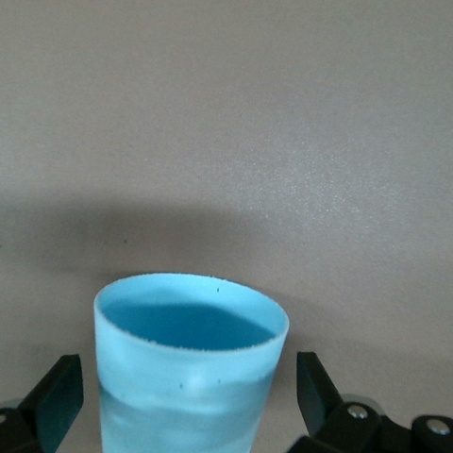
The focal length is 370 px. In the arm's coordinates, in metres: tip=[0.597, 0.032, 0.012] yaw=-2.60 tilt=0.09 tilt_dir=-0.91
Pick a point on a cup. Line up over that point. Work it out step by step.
Cup: pixel (188, 377)
Going straight down, the gripper lands at: (189, 360)
Error right in the picture ≈ 0.003 m
Error up in the picture ≈ 0.013 m, after correcting for the viewing angle (in raw pixels, the point is below the landing spot)
Picture right, in the arm's axes = (cos(yaw), sin(yaw)) = (cos(-2.60), sin(-2.60)) = (-0.857, -0.516)
Picture up, in the arm's axes = (-sin(yaw), cos(yaw)) = (0.516, -0.857)
Move = error right × picture right + error up × picture up = 0.003 × (-0.857, -0.516) + 0.013 × (0.516, -0.857) = (0.004, -0.013) m
Goal = tip + move = (0.597, 0.032) + (0.004, -0.013) = (0.601, 0.019) m
Length of the move = √(0.004² + (-0.013)²) = 0.014 m
Lined up before moving (within 0.02 m)? 0.014 < 0.02, so yes
